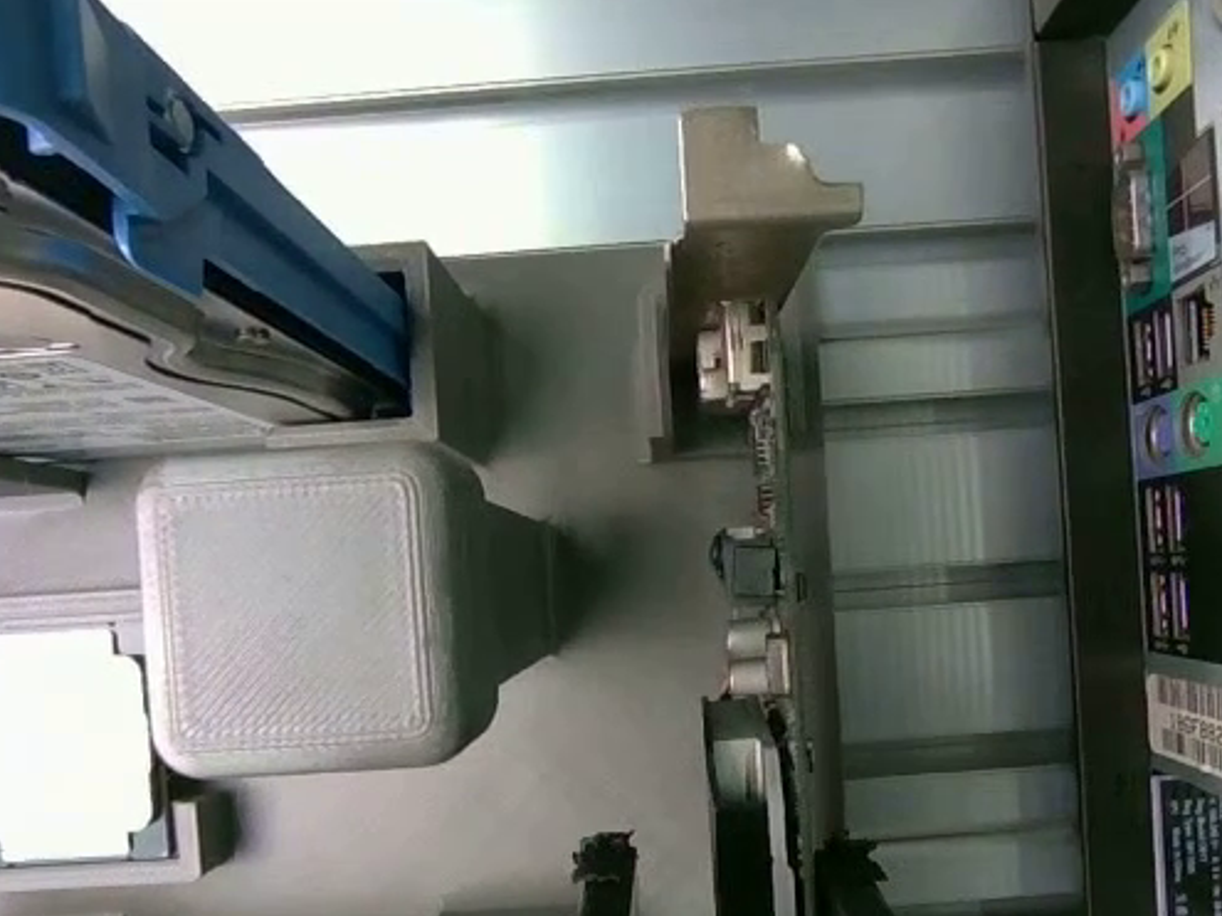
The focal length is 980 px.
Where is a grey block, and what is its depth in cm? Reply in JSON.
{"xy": [295, 603], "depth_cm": 8.4}
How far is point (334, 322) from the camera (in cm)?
14.9
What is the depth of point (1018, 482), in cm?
22.6
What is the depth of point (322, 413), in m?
0.180
